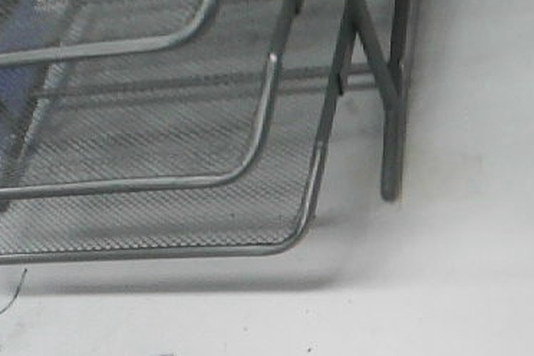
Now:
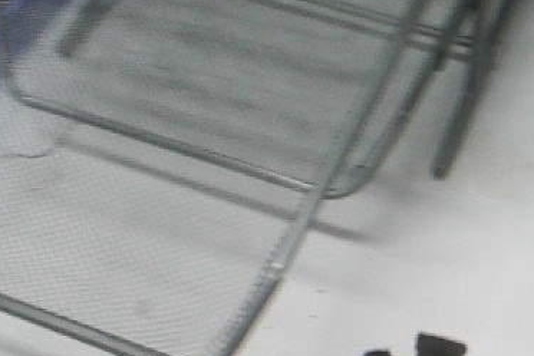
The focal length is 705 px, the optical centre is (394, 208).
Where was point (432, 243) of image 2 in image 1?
[404, 264]
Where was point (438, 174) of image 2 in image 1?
[388, 196]
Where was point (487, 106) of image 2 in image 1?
[417, 121]
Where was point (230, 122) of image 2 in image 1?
[176, 218]
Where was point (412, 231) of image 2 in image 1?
[382, 260]
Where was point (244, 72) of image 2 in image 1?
[177, 167]
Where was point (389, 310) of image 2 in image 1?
[382, 343]
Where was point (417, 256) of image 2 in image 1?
[393, 281]
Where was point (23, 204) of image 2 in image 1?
out of view
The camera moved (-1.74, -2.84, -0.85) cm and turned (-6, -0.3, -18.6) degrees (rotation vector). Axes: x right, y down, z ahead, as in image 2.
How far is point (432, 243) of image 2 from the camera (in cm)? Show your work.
In image 1: (404, 264)
Lens distortion: small
Corrected for the turn = (404, 264) rotated by (6, 0.3, 18.6) degrees = (401, 192)
Disparity in y = 192 - 243 = -51 px
Pixels from centre = 192 - 208 = -16 px
Depth = (focal length * move down - pixels from centre * move ahead) / disparity = (705 * (-2.84) - (-16) * (-0.85)) / (-51) = (-2002.2 - 13.6) / (-51) = -2015.8 / (-51) = 39.5 cm
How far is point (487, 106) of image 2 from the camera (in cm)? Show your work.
In image 1: (417, 121)
Lens distortion: small
Corrected for the turn = (417, 121) rotated by (6, 0.3, 18.6) degrees = (460, 59)
Disparity in y = 59 - 106 = -47 px
Pixels from centre = 59 - 208 = -149 px
Depth = (focal length * move down - pixels from centre * move ahead) / disparity = (705 * (-2.84) - (-149) * (-0.85)) / (-47) = (-2002.2 - 126.65) / (-47) = -2128.85 / (-47) = 45.3 cm
